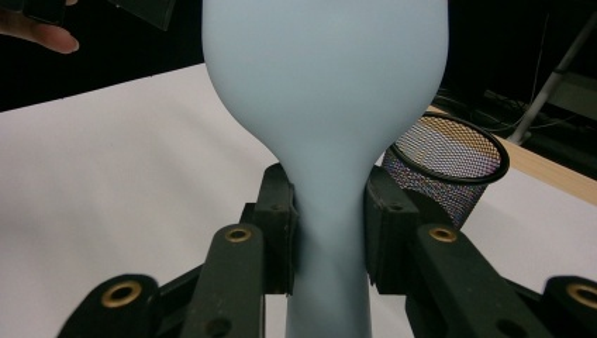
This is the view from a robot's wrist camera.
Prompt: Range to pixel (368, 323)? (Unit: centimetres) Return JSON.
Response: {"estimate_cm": 9.5}

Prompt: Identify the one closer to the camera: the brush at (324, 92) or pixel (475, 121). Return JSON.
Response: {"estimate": "brush at (324, 92)"}

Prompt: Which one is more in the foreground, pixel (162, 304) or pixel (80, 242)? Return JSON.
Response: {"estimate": "pixel (162, 304)"}

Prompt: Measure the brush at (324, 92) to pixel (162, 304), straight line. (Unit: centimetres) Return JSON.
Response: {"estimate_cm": 6.2}

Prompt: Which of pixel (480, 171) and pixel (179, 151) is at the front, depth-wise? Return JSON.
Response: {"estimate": "pixel (480, 171)"}

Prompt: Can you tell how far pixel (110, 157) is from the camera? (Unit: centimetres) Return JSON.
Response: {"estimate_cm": 34.4}

